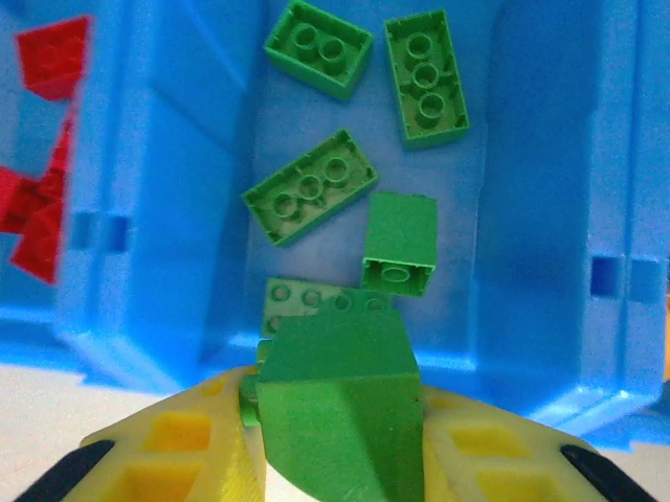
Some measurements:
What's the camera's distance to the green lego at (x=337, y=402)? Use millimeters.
~72 millimetres
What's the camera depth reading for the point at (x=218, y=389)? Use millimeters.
~83 millimetres
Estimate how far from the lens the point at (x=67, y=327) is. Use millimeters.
~120 millimetres
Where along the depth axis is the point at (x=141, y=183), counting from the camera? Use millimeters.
~126 millimetres
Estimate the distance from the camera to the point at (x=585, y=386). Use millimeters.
~115 millimetres
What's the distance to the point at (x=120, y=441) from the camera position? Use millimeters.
~64 millimetres
